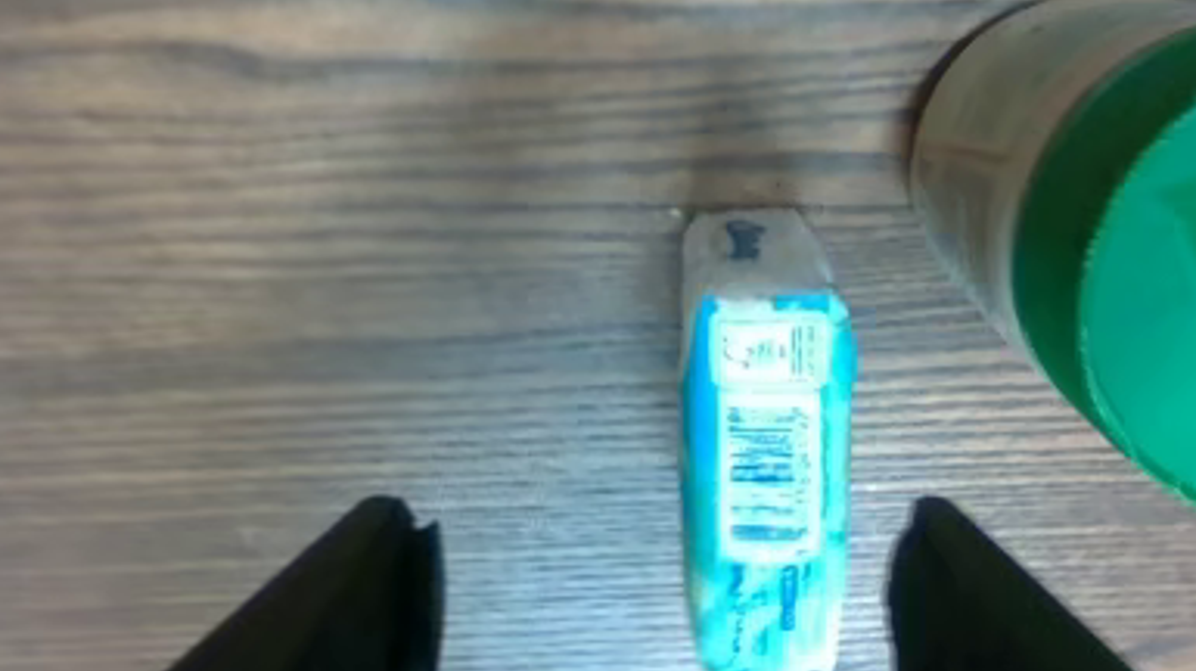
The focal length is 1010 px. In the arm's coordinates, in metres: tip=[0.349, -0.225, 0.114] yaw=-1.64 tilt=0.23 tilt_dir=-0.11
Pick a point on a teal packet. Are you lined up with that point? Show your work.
Teal packet: at (768, 346)
Where the gripper would land: (621, 227)
Offset right in the image ≈ 0.023 m
Offset up in the image ≈ -0.005 m
Image right, in the arm's axes = (cos(yaw), sin(yaw)) = (cos(-1.64), sin(-1.64)) = (-0.069, -0.998)
Image up, in the arm's axes = (-sin(yaw), cos(yaw)) = (0.998, -0.069)
Move = offset right · image right + offset up · image up = 0.023 · (-0.069, -0.998) + (-0.005) · (0.998, -0.069) = (-0.007, -0.023) m
New position = tip + move = (0.349, -0.225) + (-0.007, -0.023) = (0.342, -0.248) m
Length of the move = √((-0.007)² + (-0.023)²) = 0.024 m
Lined up (within 0.02 m)? 0.024 ≥ 0.02, so no
